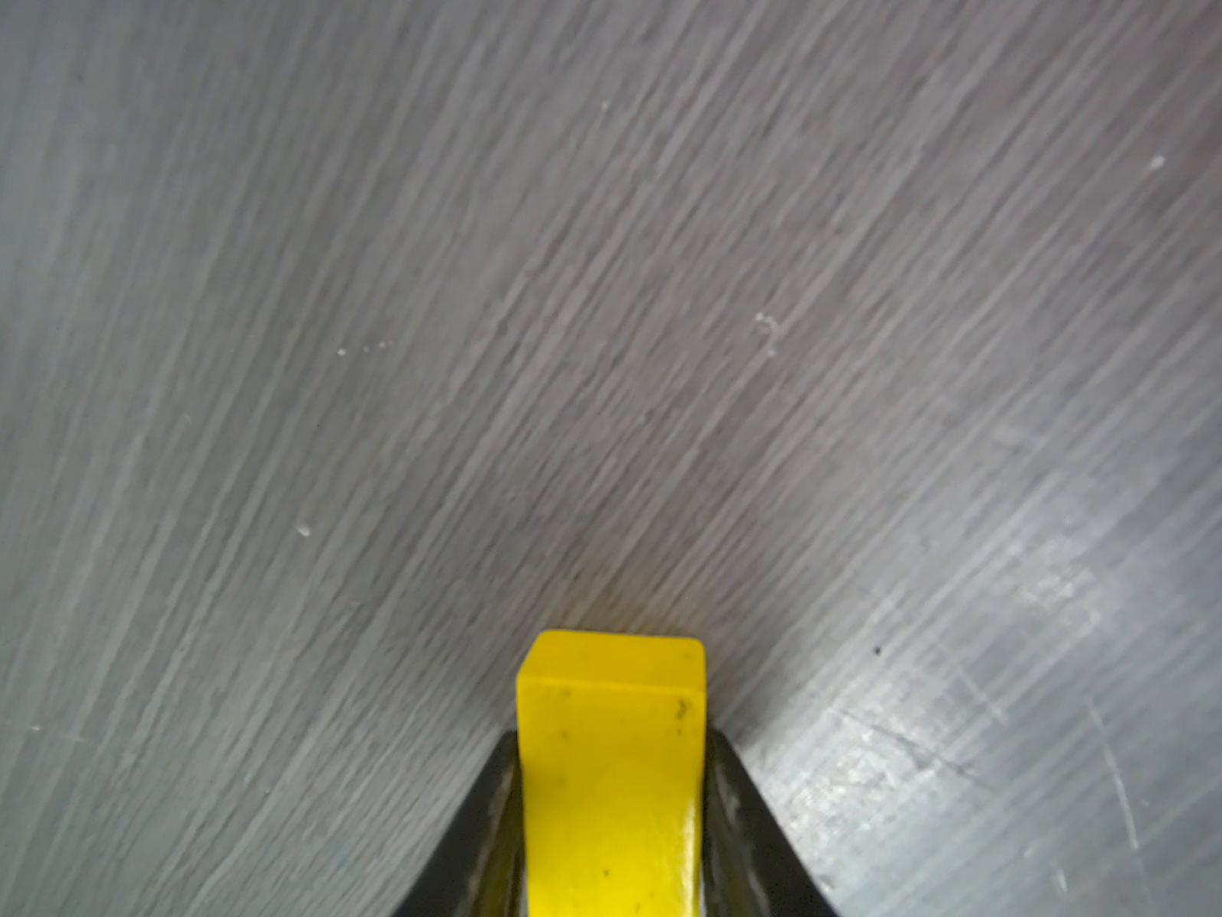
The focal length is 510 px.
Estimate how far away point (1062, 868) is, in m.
0.09
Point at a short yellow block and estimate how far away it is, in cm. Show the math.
Pixel: (610, 695)
Endpoints: (523, 774), (702, 774)
Size in the image = 702 − 523 = 179 px
Physical size ≈ 2.9 cm
Distance from the camera = focal length × physical size ÷ size in the image = 510 × 2.9 ÷ 179 = 8.3 cm
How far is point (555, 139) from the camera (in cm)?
8.2
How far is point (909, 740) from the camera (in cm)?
9.0
